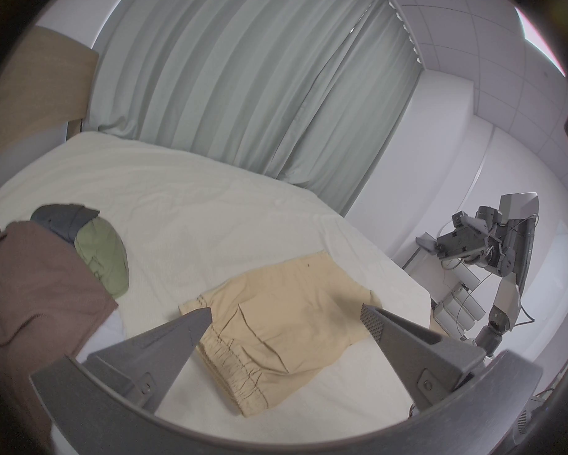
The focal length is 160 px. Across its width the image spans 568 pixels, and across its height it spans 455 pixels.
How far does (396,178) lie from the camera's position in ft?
5.85

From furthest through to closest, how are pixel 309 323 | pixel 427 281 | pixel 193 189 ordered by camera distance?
pixel 427 281 > pixel 193 189 > pixel 309 323

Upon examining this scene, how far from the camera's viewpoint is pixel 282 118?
1127 millimetres

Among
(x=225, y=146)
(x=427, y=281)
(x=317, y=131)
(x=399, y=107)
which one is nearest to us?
(x=225, y=146)

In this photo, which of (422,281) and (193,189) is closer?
(193,189)

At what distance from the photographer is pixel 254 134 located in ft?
3.60

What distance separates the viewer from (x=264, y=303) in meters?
0.25

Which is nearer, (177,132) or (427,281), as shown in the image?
(177,132)

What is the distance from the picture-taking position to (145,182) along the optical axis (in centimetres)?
40.3

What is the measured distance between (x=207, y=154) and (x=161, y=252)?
38.36 inches

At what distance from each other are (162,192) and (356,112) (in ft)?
5.67

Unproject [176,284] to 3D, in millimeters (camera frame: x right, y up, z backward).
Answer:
(-181, -95, -229)

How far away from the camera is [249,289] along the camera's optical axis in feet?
0.80

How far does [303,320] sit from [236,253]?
20.8 centimetres

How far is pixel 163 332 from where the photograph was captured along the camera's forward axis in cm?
4.9

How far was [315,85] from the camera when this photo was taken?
985mm

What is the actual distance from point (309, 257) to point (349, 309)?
0.627 ft

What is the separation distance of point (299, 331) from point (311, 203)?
1024mm

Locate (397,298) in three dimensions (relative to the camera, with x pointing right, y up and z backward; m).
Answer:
(0.469, -0.291, -0.540)

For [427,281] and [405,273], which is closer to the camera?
[405,273]

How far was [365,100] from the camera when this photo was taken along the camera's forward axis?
4.069 feet

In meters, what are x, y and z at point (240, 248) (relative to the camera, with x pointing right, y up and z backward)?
(-0.107, -0.051, -0.388)

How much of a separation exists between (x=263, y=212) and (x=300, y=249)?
22.0cm
